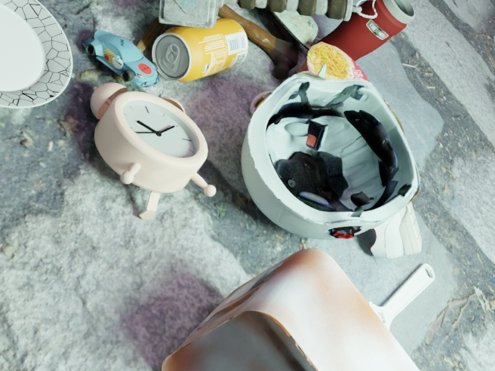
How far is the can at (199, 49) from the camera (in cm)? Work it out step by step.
Opposite edges: (151, 59), (248, 42)
Real size ≈ 14.4 cm
Size in the image = √((248 - 151)² + (59 - 42)²) = 98 px
Focal length ≈ 690 px
Distance from the camera = focal length × real size / size in the image = 690 × 14.4 / 98 = 101.4 cm
